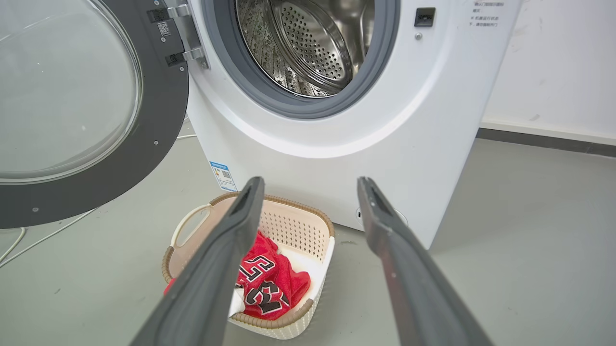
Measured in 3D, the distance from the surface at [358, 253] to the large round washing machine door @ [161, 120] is 20.6 inches.
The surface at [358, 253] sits 22.7 inches from the camera.
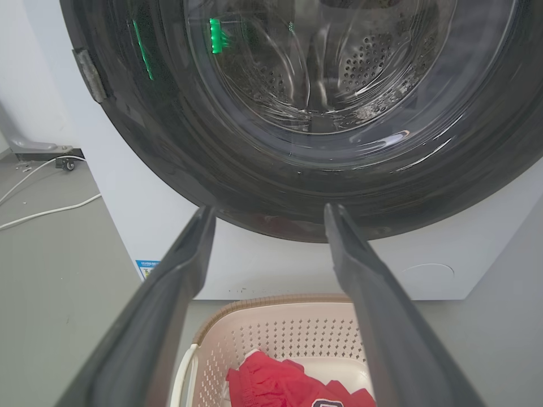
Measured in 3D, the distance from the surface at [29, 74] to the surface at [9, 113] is 7.4 inches.
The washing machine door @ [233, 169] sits 12.4 inches from the camera.
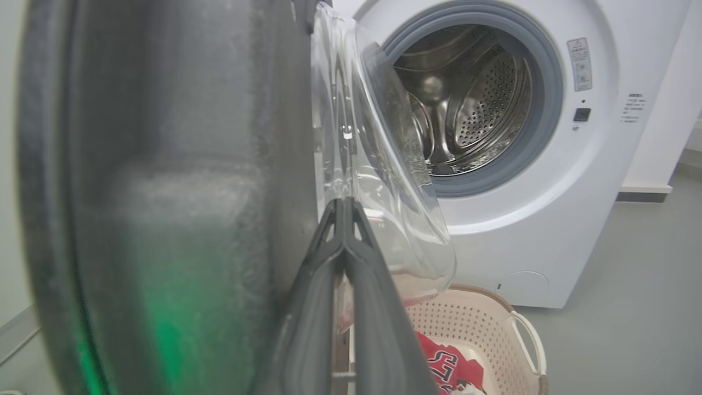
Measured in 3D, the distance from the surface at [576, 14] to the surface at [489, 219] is 14.4 inches.
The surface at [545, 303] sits 24.3 inches from the camera.
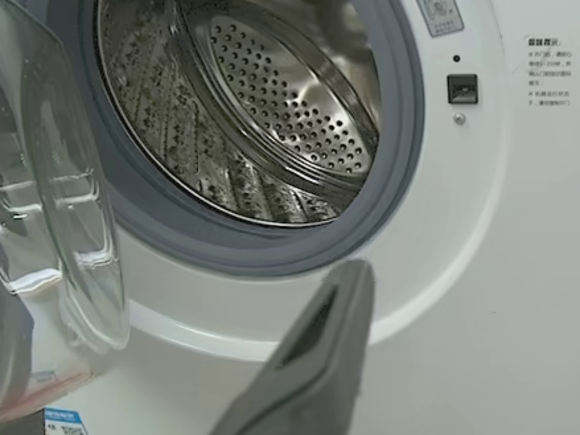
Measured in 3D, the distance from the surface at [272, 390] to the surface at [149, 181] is 24.1 inches.
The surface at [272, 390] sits 3.5 inches from the camera.
